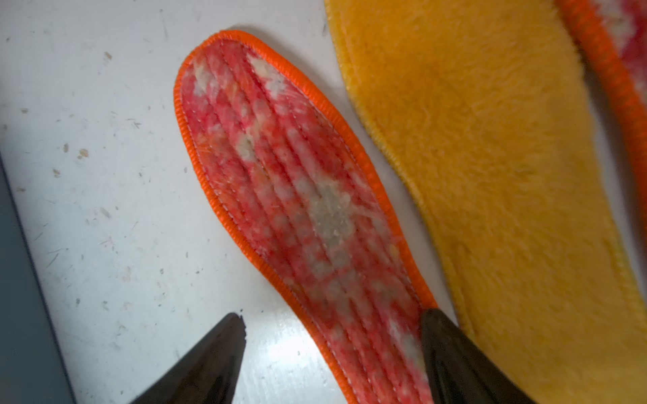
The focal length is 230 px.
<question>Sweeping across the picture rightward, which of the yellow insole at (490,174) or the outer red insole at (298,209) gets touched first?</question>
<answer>the outer red insole</answer>
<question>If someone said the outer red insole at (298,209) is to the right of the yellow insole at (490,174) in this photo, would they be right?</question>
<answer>no</answer>
